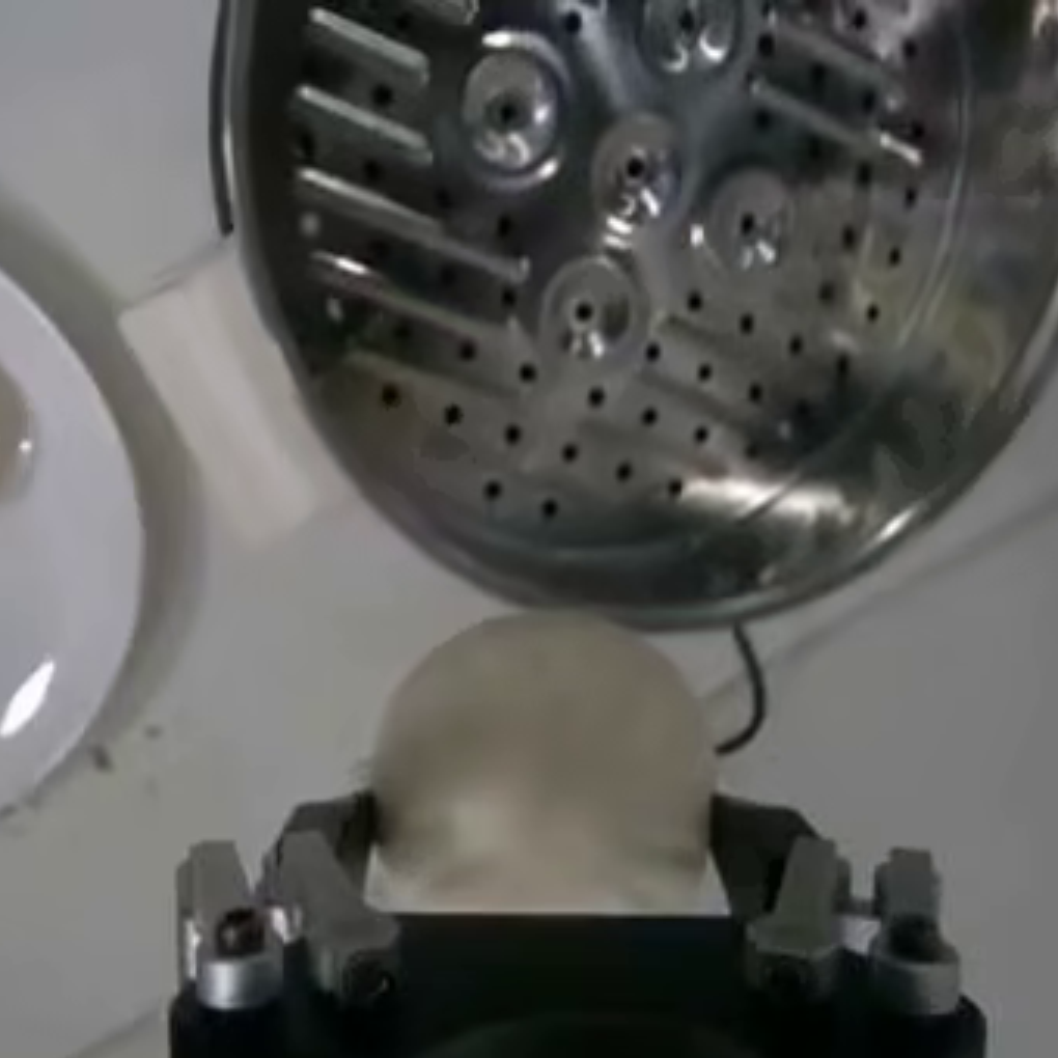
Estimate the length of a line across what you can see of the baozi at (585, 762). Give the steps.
Physical span ≈ 7.9 cm
Edges: (371, 762), (717, 762)
Span in pixels = 717 − 371 = 346 px
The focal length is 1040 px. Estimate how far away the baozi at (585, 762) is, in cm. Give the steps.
Depth = focal length × physical span / span in pixels = 1040 × 7.9 / 346 = 23.7 cm
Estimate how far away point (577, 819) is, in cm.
22.4
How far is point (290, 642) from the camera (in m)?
0.535
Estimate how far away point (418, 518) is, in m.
0.311
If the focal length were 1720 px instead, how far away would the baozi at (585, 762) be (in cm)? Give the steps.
Depth = focal length × physical span / span in pixels = 1720 × 7.9 / 346 = 39.3 cm
